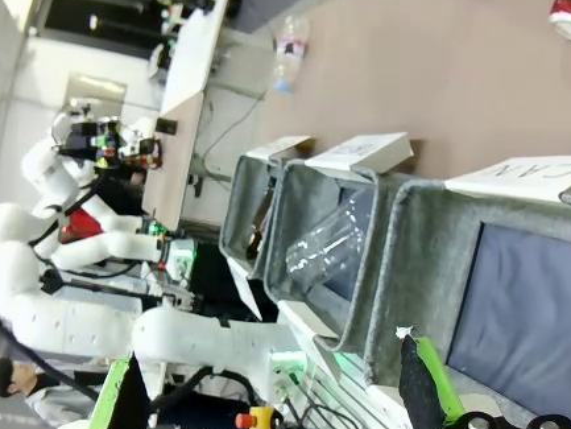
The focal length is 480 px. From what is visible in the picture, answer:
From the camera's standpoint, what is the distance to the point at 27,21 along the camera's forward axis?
4245 millimetres

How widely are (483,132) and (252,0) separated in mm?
4209

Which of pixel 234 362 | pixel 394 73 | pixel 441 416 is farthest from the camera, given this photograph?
pixel 234 362

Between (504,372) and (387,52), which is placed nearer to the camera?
(504,372)

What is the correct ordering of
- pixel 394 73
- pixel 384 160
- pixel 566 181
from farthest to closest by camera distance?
pixel 394 73
pixel 384 160
pixel 566 181

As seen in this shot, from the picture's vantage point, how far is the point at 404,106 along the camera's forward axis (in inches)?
25.92

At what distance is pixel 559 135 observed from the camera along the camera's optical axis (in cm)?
41.1

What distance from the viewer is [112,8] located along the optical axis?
4600mm

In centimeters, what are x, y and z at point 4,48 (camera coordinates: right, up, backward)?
(-296.2, 184.3, -431.6)

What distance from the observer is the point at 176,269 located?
208.1 cm

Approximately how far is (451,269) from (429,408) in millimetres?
405

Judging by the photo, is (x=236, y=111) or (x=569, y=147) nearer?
(x=569, y=147)

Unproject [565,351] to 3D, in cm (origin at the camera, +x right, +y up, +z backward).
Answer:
(24.7, -11.5, -35.9)

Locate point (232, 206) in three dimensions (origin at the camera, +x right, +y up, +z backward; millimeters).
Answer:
(-116, 18, -1059)

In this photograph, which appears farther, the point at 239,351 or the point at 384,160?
the point at 239,351

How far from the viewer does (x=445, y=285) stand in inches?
19.55

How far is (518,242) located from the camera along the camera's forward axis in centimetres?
43.3

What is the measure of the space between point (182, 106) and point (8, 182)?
3.565 meters

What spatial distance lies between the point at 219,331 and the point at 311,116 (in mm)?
487

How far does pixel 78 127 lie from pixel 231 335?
0.637 meters

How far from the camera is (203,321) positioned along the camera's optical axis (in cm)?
99.8

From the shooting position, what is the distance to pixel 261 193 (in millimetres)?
1059

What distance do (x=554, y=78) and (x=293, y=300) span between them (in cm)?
50.4
